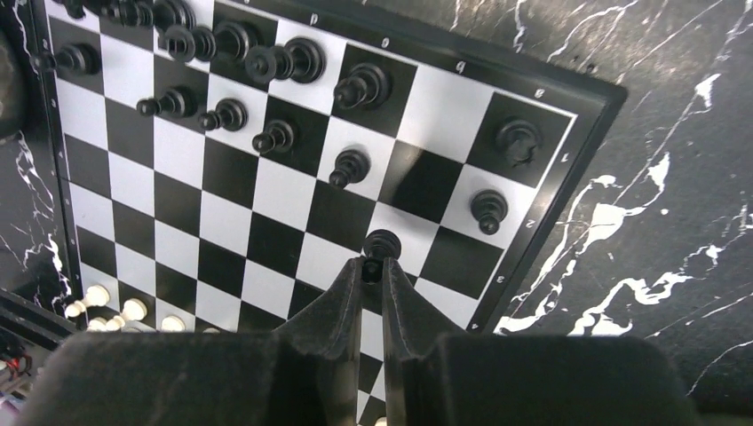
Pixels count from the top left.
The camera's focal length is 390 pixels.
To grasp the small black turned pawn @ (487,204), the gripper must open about 1.4 cm.
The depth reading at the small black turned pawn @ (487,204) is 16.1 cm.
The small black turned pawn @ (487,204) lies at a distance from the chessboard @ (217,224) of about 14.8 cm.
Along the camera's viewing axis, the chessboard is 21.7 cm out.
